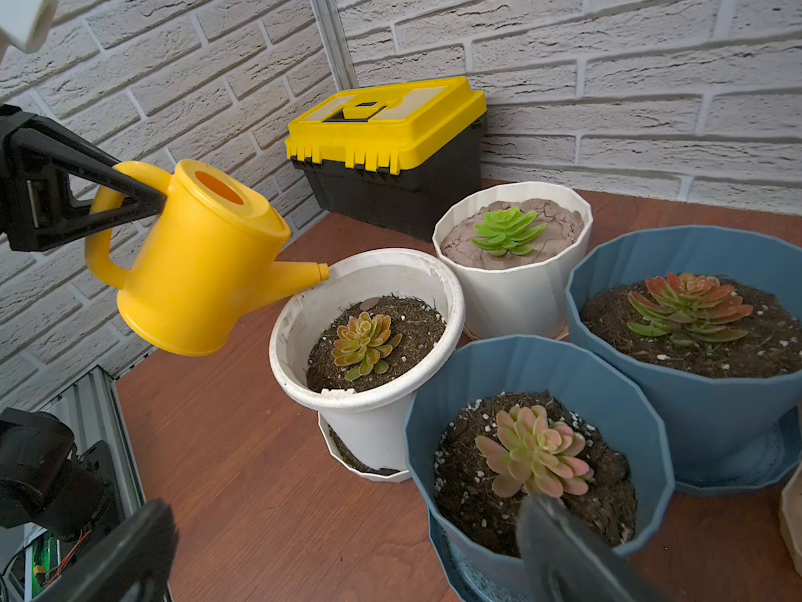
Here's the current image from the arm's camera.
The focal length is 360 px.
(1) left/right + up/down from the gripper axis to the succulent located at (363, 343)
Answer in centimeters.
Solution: 0.9 right; 7.6 down
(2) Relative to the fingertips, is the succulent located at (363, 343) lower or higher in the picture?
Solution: higher
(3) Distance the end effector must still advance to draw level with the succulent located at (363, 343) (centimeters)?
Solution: 21.0
